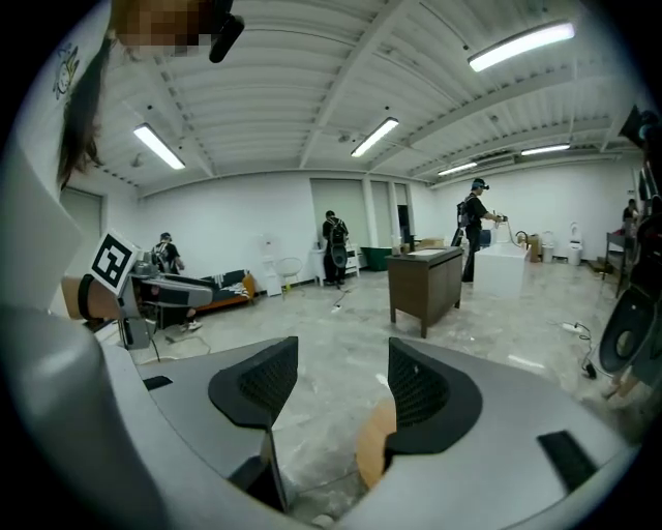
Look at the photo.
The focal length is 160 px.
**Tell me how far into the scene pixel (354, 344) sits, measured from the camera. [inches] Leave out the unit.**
55.0

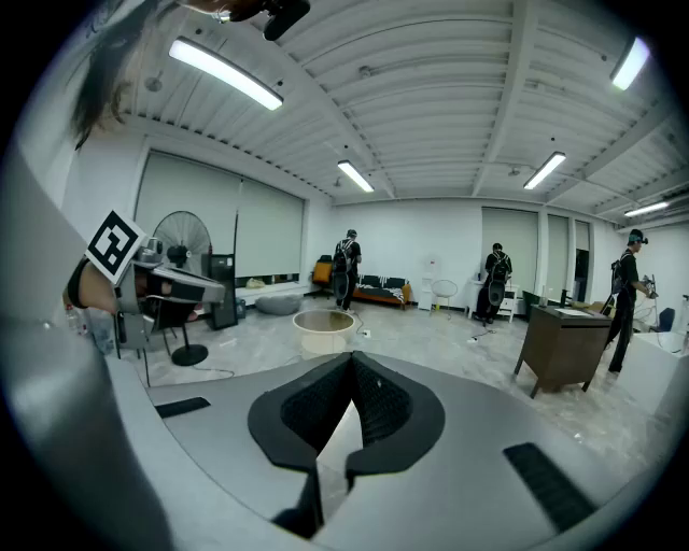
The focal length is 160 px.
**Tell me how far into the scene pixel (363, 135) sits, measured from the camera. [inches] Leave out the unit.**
76.1

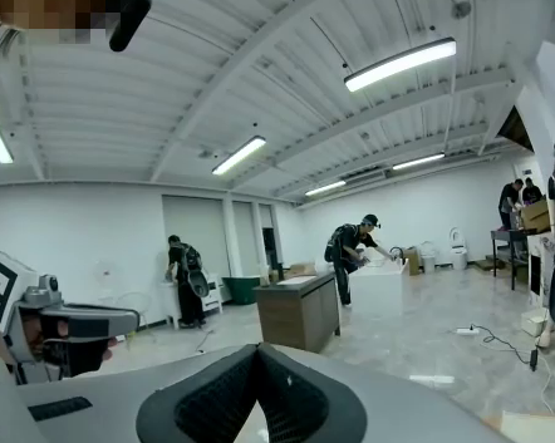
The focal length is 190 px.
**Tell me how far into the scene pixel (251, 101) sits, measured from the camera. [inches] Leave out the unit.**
86.3

